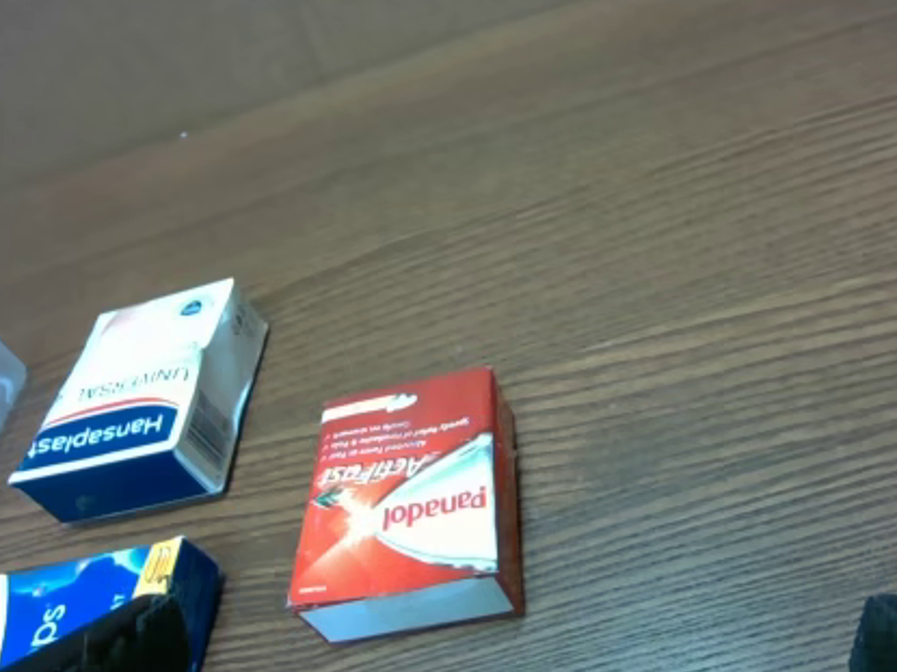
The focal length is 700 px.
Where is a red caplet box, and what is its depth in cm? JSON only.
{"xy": [409, 554], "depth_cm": 21.9}
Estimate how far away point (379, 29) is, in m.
0.553
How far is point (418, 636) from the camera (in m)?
0.235
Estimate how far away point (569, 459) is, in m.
0.267
